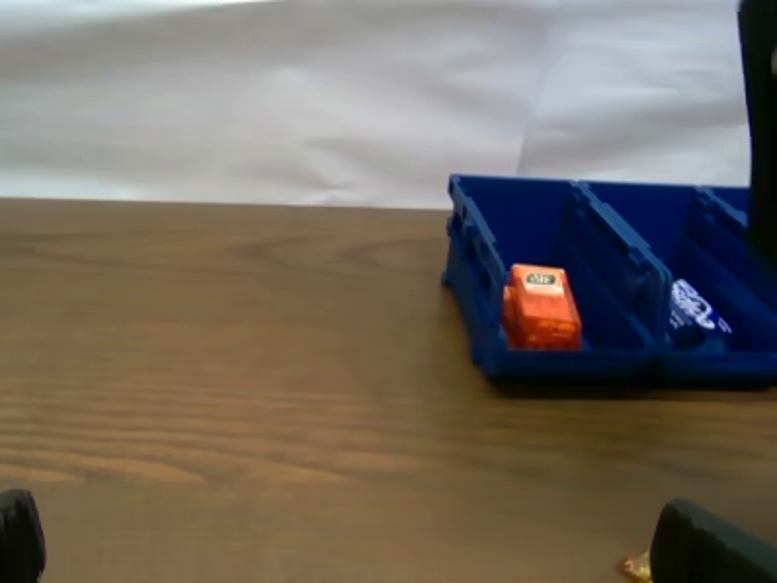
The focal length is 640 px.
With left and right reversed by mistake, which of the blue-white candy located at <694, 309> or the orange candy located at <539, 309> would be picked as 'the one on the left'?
the blue-white candy
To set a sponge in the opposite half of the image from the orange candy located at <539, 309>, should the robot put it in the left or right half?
left
